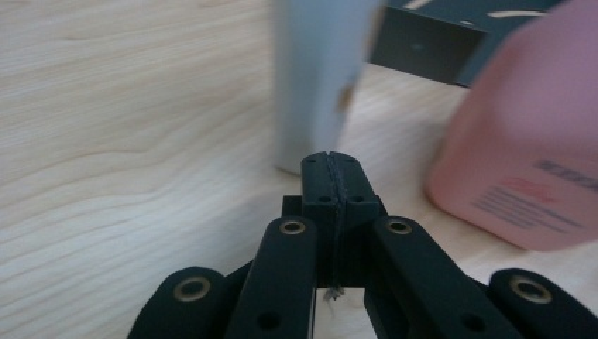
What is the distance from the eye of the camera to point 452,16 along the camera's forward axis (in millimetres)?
240

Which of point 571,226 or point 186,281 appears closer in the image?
point 186,281

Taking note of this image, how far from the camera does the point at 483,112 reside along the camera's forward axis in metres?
0.11

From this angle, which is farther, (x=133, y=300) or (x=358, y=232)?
(x=133, y=300)

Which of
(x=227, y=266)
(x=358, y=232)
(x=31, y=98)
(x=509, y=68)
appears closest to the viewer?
(x=358, y=232)

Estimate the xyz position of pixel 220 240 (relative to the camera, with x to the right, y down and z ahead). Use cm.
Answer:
(-3.5, 3.3, 14.0)

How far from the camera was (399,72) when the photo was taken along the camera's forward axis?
0.20 metres

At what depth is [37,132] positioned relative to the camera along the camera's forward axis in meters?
0.16

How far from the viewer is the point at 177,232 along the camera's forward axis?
0.14m

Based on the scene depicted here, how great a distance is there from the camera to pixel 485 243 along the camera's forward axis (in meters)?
0.15

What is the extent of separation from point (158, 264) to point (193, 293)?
0.09 m

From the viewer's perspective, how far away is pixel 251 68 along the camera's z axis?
0.20 m

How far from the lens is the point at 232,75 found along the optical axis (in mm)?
192

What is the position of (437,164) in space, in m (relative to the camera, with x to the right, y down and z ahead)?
(0.067, -0.002, 0.146)

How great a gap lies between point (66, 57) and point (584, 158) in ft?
0.86

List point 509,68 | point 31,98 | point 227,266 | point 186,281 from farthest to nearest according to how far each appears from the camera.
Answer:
1. point 31,98
2. point 227,266
3. point 509,68
4. point 186,281

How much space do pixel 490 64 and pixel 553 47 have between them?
0.103 ft

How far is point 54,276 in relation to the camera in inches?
5.04

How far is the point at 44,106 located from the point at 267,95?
12.6 cm

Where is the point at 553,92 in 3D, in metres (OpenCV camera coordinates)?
(0.082, -0.024, 0.097)

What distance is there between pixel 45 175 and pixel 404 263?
0.566 feet

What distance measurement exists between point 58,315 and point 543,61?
0.664ft

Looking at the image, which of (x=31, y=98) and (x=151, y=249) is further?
(x=31, y=98)
